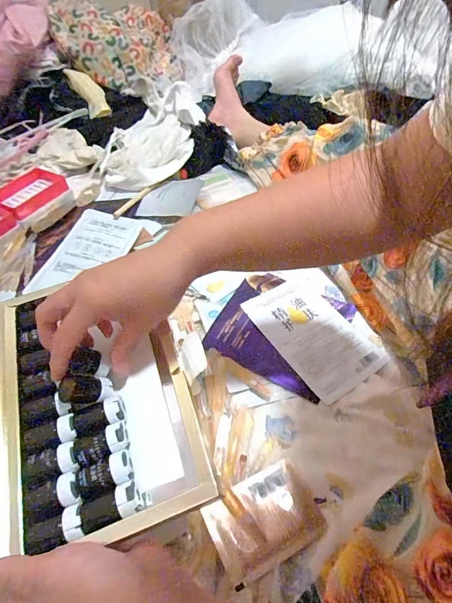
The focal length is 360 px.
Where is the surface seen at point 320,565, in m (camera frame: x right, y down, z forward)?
(0.079, 0.221, 0.298)

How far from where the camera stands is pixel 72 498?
0.24 metres

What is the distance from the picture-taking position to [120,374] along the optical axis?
0.976ft

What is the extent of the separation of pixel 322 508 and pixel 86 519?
0.21 m

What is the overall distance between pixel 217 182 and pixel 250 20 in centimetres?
64.5

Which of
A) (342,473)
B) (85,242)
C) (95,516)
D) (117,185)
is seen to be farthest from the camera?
(117,185)

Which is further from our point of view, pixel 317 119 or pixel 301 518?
pixel 317 119

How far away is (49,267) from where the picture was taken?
525 mm

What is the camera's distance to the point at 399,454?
1.204 feet

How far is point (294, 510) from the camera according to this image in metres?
0.33

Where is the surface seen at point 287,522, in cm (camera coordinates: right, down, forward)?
(5.5, 19.9, 31.9)

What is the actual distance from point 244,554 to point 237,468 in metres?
0.07

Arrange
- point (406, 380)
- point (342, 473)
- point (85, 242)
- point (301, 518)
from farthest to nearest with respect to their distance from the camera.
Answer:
1. point (85, 242)
2. point (406, 380)
3. point (342, 473)
4. point (301, 518)

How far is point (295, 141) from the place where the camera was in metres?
0.61

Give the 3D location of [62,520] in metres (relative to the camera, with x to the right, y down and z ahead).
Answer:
(-0.108, 0.145, 0.236)

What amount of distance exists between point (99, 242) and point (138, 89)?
48.9cm

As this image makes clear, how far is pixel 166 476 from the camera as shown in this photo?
0.26 metres

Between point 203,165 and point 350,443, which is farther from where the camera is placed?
point 203,165

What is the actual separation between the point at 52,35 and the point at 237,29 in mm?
481

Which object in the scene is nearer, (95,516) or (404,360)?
(95,516)

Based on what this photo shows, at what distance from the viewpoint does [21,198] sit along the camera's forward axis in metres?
0.63

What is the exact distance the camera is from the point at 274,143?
2.109 feet

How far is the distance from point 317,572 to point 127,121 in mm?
883
